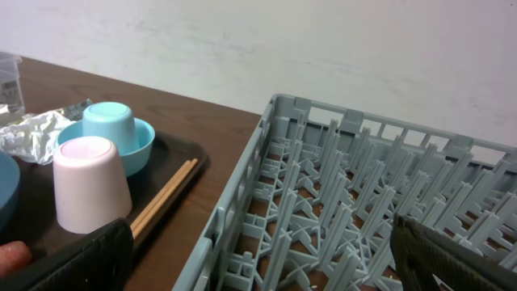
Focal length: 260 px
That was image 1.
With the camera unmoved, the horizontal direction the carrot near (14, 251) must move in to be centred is right.
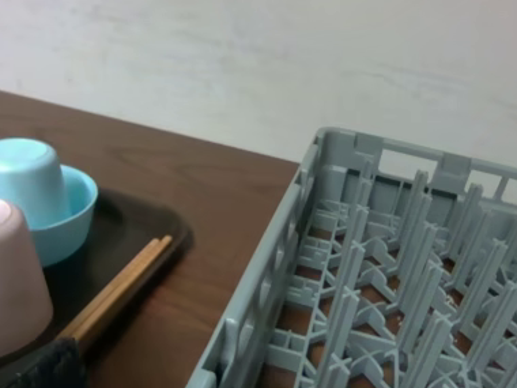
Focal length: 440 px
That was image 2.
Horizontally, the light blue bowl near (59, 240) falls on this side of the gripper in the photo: left
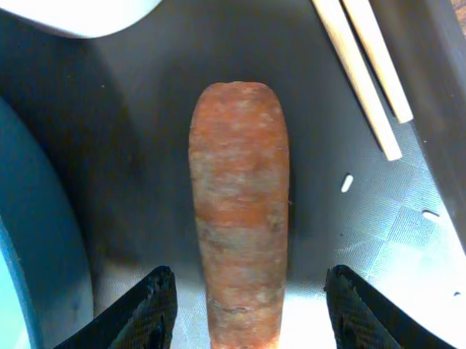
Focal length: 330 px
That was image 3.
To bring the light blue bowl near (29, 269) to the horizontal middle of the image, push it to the right.
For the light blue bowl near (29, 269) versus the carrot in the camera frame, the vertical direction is down.
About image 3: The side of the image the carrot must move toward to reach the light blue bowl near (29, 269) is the left.
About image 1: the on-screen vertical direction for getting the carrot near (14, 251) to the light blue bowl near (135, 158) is up
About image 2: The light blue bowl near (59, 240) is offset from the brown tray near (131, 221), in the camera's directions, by 23 millimetres left, 13 millimetres down and 91 millimetres back.
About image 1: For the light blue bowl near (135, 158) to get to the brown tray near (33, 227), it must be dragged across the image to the left.
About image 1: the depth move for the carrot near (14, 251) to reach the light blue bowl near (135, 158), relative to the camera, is farther
